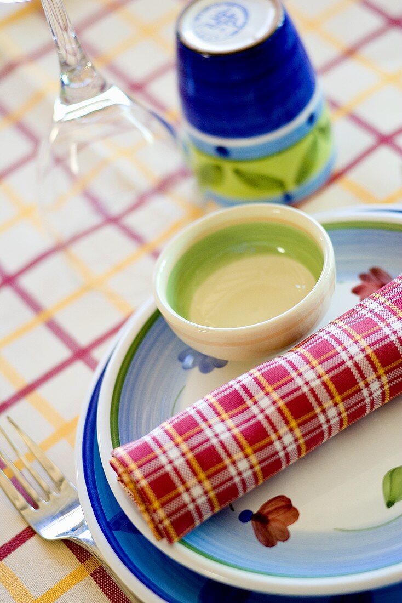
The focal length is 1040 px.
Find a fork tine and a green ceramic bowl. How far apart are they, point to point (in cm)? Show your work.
Fork tine: at (40, 456), depth ≈ 57.6 cm
Green ceramic bowl: at (244, 281), depth ≈ 59.8 cm
Difference across the image ≈ 14.9 cm
Depth difference = 59.8 − 57.6 = 2.2 cm
Total distance = √(difference across the image² + depth difference²) = √(14.9² + 2.2²) = 15.1 cm
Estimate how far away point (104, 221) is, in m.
0.74
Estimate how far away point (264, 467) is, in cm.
50.9
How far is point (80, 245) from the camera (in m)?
0.73
